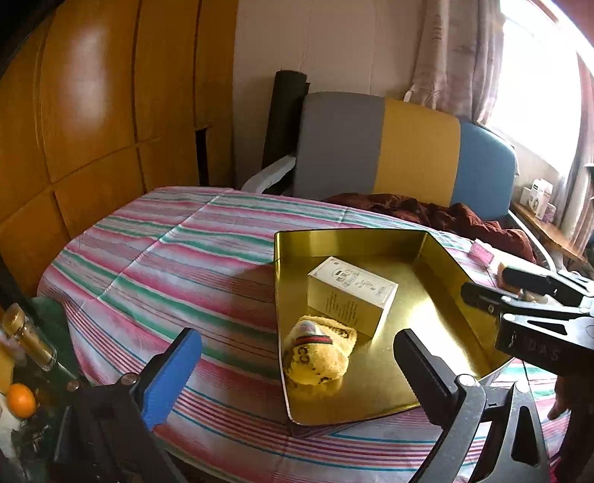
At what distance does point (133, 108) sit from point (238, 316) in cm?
84.5

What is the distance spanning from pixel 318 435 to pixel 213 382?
117 mm

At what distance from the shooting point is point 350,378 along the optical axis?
20.2 centimetres

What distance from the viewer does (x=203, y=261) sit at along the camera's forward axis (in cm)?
36.0

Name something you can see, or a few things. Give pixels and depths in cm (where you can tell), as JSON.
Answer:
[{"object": "bottle", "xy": [30, 337]}, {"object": "cream printed box", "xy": [351, 295], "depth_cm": 24.0}, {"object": "orange", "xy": [20, 399]}, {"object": "yellow knitted sock", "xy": [320, 356], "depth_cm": 17.6}, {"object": "gold metal tray", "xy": [351, 239], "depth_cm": 36.8}, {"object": "brown cloth", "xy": [430, 212]}]

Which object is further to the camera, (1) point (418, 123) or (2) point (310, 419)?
(1) point (418, 123)

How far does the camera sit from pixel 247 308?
285 millimetres

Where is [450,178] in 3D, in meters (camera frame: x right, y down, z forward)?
(0.693, -0.303, 0.854)

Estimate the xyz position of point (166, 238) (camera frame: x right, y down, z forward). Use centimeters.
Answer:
(-26.5, -1.2, 41.9)

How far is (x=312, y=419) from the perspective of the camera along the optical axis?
0.165m

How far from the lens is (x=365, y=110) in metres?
0.892

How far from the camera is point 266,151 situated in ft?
3.797

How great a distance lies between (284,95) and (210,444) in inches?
50.23

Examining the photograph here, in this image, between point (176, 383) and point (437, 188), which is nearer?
point (176, 383)

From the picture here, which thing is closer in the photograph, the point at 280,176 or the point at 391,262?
the point at 391,262

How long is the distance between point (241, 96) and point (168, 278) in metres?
1.309

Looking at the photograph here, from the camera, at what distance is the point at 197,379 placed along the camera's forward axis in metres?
0.193

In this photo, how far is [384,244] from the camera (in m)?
0.380
